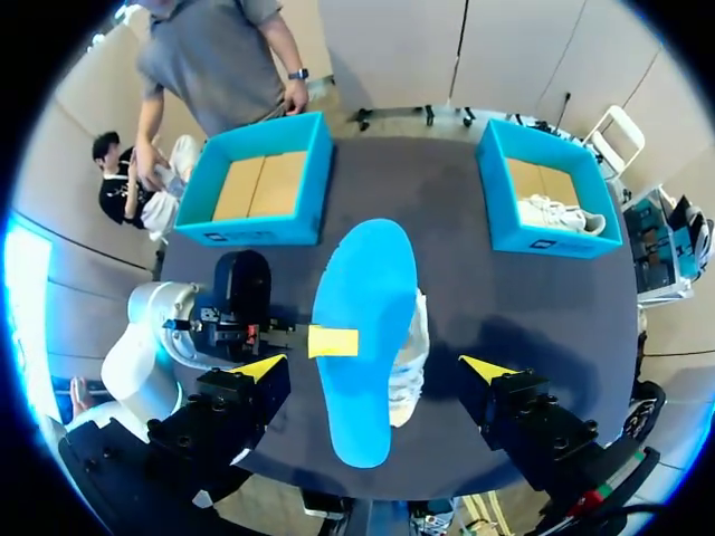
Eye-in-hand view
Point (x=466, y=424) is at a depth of 422mm.
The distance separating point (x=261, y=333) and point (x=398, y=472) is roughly 494mm.
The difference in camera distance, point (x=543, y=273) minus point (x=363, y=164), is -94mm.
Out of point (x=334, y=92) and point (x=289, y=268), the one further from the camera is point (x=334, y=92).
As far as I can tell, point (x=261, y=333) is 184mm from the camera.
